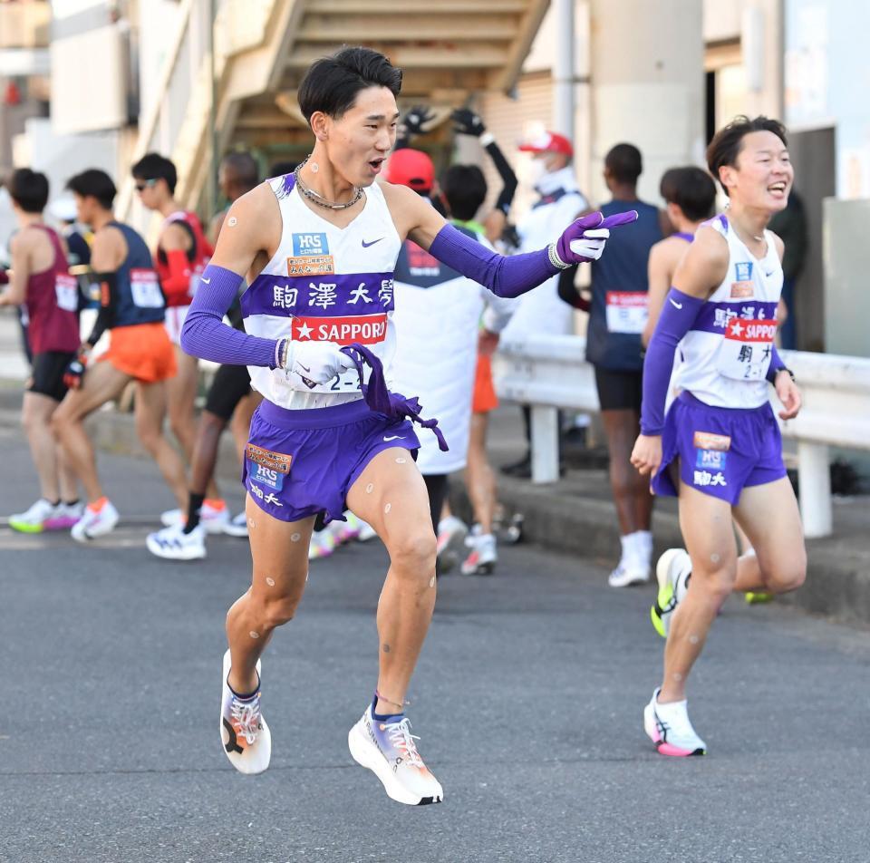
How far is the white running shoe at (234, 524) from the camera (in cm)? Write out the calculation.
Opposite edges: (242, 510), (242, 538)
Physical size across the view ~ 15.3 cm
Apparent size = 538 - 510 = 28 px
Focal length ~ 4080 px
Depth = focal length * physical size / apparent size = 4080 * 15.3 / 28 = 2229.4 cm
